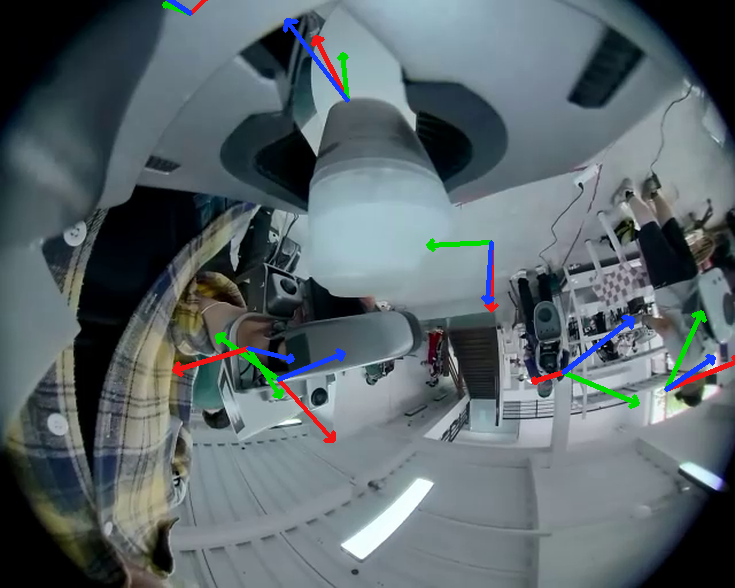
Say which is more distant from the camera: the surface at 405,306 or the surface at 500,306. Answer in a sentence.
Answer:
The farther one is the surface at 405,306.
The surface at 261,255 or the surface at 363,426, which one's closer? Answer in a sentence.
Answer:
The surface at 261,255 is nearer the lens.
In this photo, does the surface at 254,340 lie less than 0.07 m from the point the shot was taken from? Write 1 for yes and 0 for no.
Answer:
0
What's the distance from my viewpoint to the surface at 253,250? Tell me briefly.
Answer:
1.24 m from the camera.
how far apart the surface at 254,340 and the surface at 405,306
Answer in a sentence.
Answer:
It's about 3.54 m.
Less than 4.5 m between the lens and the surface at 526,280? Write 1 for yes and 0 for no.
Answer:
1
